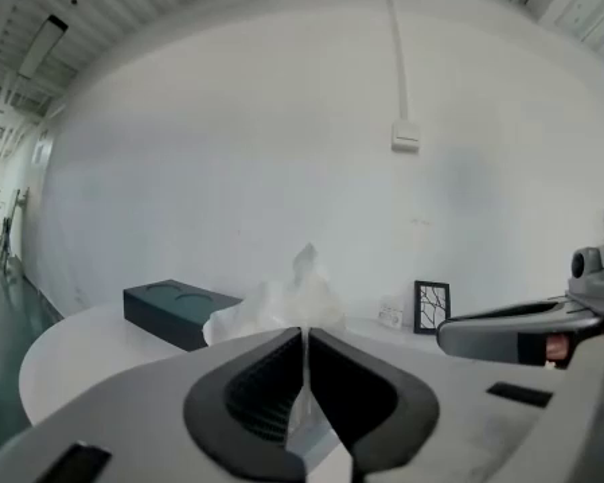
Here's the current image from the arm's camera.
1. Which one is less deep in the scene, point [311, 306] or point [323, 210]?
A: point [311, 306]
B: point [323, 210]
A
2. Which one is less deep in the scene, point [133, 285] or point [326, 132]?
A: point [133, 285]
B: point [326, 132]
B
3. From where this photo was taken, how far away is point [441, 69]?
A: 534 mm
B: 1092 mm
A
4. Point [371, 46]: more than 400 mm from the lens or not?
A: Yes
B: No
A
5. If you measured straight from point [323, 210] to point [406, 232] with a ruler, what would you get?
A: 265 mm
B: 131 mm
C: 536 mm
A
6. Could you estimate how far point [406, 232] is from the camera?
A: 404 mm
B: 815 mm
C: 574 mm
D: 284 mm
C
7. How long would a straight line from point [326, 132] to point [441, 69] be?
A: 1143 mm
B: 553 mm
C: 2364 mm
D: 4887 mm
B
